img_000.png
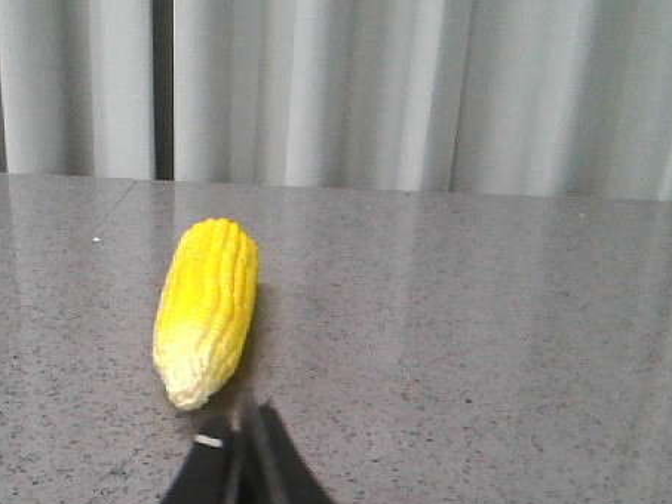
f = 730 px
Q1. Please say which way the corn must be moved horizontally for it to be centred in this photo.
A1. Right

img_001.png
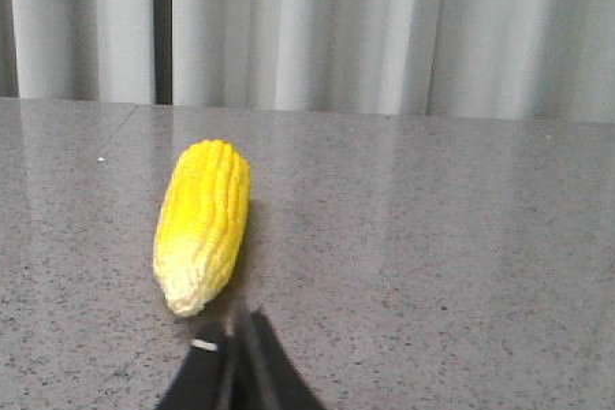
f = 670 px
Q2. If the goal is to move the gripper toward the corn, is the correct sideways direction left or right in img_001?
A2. Left

